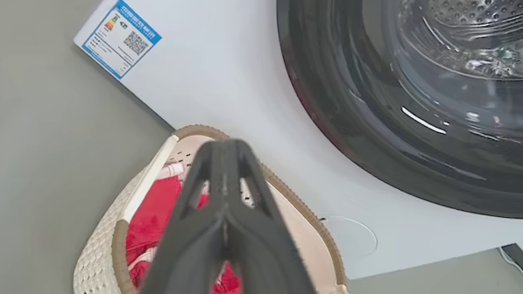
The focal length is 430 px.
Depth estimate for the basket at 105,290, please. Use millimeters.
379 mm
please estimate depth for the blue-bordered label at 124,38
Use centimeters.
53.1 cm
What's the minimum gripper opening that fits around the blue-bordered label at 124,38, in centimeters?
6.4 cm
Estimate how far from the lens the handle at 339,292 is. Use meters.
0.527 m
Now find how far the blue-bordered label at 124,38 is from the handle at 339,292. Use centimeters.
40.8 cm
